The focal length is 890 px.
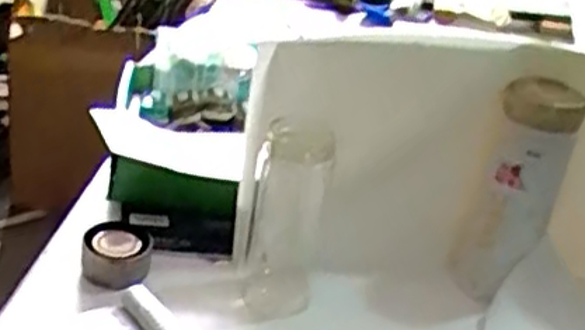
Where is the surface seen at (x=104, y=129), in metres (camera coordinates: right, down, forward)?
(-0.192, -0.036, 0.902)

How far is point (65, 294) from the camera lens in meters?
0.721

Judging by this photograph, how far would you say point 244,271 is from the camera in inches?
31.54

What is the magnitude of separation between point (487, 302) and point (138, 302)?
33.3 cm

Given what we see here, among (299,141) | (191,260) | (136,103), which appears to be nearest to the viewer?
(299,141)

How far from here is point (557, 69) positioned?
807 millimetres

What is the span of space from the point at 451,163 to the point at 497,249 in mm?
97

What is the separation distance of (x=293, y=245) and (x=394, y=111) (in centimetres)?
14.4

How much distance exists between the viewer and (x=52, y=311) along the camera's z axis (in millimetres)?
701

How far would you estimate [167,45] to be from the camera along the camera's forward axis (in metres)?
1.136

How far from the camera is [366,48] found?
0.757 m

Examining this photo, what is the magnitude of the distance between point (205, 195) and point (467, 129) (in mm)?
248

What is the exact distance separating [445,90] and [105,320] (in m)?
0.339

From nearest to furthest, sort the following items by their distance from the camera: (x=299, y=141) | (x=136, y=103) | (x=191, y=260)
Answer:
(x=299, y=141)
(x=191, y=260)
(x=136, y=103)

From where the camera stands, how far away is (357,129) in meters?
0.744

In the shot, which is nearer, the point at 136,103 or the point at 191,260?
the point at 191,260

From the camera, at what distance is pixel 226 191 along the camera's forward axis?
0.850m

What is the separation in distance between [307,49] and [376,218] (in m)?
0.165

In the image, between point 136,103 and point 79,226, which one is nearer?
point 79,226

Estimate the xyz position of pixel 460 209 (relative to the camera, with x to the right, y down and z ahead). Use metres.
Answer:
(0.155, 0.042, 0.840)

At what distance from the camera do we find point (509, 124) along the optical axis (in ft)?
2.671

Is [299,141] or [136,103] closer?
[299,141]

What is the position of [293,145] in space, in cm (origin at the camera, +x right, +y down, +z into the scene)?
(0.1, -1.6, 73.4)
